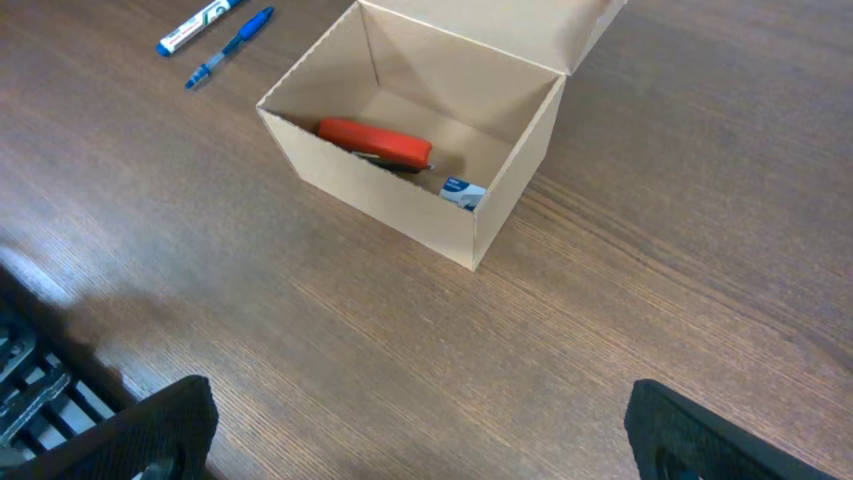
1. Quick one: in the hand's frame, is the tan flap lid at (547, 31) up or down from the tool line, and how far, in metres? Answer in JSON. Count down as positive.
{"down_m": -0.079}
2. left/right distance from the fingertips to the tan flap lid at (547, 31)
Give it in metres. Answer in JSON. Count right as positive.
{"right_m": 0.096}
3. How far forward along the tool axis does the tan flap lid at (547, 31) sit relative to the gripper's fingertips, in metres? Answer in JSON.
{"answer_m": 0.306}
